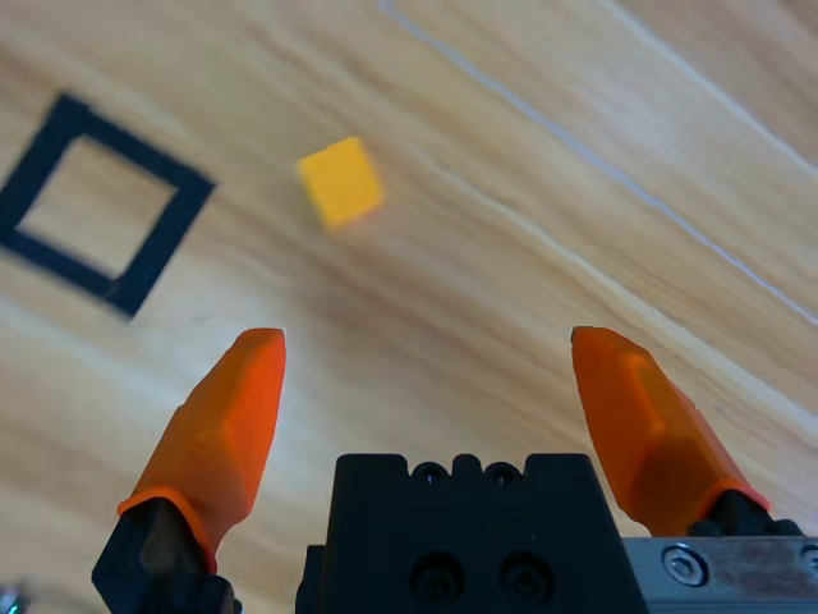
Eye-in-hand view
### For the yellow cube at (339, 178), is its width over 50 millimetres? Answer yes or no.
no

